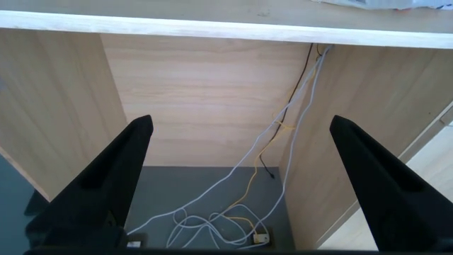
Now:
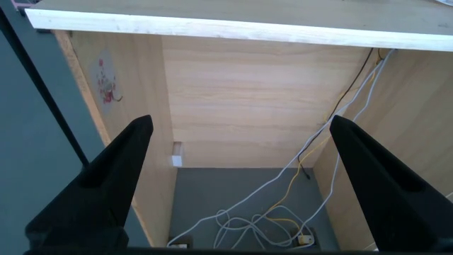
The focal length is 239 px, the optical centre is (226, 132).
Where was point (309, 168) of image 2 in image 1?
[274, 168]
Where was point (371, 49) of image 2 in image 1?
[311, 46]
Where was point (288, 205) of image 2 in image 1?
[247, 203]
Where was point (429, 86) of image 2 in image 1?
[354, 81]
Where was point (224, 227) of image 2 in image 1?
[179, 225]
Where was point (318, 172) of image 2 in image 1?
[281, 171]
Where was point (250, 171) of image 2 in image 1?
[214, 170]
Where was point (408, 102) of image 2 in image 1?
[340, 98]
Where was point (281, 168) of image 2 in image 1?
[245, 167]
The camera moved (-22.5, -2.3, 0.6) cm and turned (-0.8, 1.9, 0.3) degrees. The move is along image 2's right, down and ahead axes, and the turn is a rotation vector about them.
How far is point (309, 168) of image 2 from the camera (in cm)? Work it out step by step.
Match in image 1: (274, 168)
Lens distortion: small
With the camera's turn undone = (274, 168) rotated by (0.8, -1.9, -0.3) degrees = (266, 164)
Disparity in x = 266 - 309 = -43 px
Pixels from centre = 266 - 226 = 40 px
Depth = (focal length * move right - pixels from centre * move ahead) / disparity = (239 * (-22.5) - 40 * 0.6) / (-43) = (-5377.5 - 24) / (-43) = -5401.5 / (-43) = 125.6 cm
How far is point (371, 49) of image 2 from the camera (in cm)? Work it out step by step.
Match in image 1: (311, 46)
Lens distortion: small
With the camera's turn undone = (311, 46) rotated by (0.8, -1.9, -0.3) degrees = (302, 43)
Disparity in x = 302 - 371 = -69 px
Pixels from centre = 302 - 226 = 76 px
Depth = (focal length * move right - pixels from centre * move ahead) / disparity = (239 * (-22.5) - 76 * 0.6) / (-69) = (-5377.5 - 45.6) / (-69) = -5423.1 / (-69) = 78.6 cm
